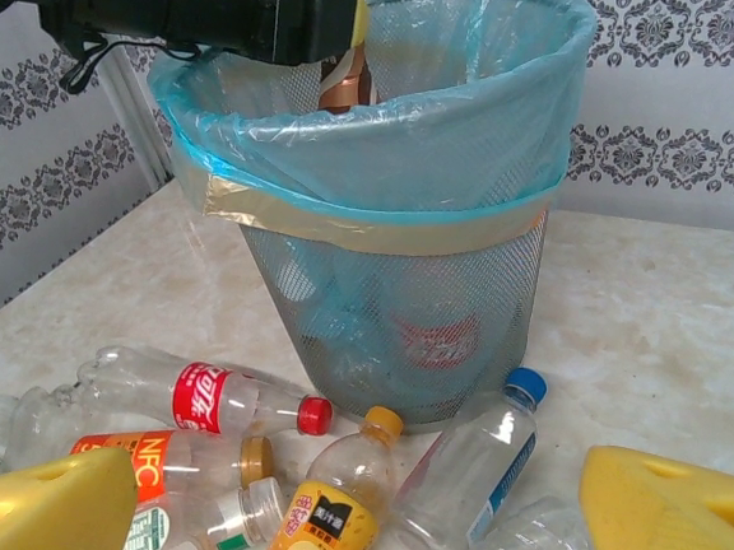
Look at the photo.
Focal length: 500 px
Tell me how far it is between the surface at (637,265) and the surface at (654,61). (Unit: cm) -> 20.4 centimetres
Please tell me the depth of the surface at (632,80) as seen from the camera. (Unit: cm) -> 52.1 centimetres
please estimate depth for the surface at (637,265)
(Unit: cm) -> 53.2 centimetres
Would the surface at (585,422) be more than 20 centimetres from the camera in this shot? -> Yes
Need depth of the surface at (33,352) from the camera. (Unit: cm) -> 56.8 centimetres
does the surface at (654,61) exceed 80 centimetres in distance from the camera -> No
